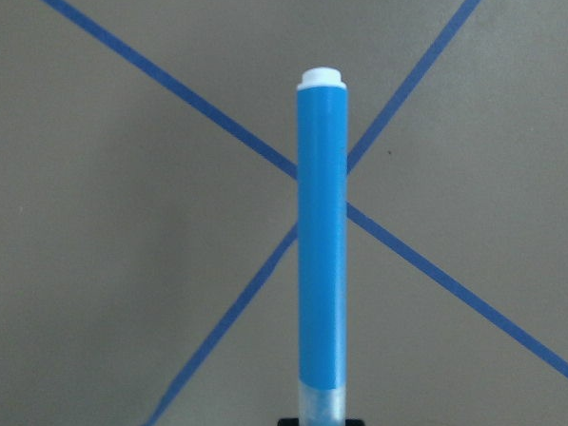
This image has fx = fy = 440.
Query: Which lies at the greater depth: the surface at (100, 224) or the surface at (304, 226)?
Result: the surface at (100, 224)
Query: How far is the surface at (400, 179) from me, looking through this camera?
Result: 35.7 cm
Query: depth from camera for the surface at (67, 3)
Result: 33.9 cm
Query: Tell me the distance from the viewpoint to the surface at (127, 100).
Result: 34.5 cm
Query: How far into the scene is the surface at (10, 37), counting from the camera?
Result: 33.9 cm
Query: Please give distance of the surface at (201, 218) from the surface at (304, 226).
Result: 23.3 cm
